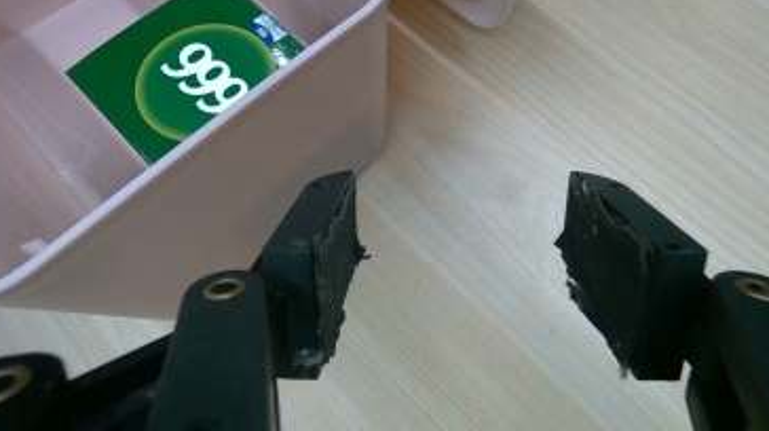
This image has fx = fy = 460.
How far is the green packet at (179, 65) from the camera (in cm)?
17.8
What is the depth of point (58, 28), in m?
0.268
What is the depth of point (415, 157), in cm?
25.7
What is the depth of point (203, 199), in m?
0.140
